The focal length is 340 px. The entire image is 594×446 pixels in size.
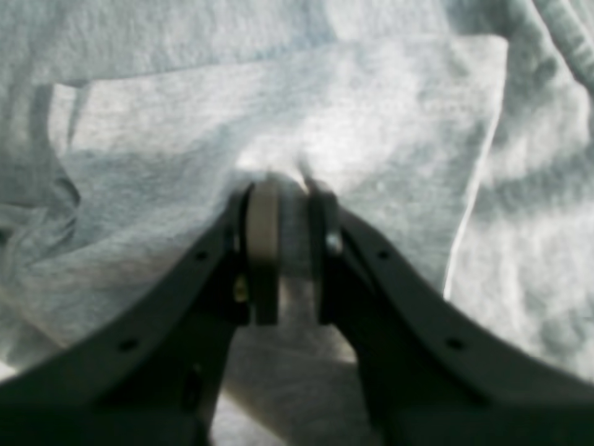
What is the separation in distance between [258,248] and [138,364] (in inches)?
1.60

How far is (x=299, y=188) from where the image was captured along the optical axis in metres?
0.113

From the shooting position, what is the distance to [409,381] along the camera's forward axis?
63 mm

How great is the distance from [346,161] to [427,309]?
0.202 feet

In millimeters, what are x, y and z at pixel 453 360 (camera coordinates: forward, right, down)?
(54, 25, 22)

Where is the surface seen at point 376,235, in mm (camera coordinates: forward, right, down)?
(91, 21, 3)

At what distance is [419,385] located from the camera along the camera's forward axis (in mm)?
60

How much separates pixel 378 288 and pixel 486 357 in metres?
0.024

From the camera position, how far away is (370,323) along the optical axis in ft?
0.252

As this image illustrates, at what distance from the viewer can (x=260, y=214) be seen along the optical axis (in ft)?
0.298

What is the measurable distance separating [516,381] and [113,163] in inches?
5.21

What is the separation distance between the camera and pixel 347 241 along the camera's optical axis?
0.090 meters

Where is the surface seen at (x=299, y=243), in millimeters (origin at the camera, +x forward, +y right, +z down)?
(110, 1, 7)

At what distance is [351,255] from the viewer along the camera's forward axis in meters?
0.086

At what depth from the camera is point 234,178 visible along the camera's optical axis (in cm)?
11.4

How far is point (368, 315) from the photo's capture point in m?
0.078

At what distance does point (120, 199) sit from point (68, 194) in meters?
0.024

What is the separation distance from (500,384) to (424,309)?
18mm
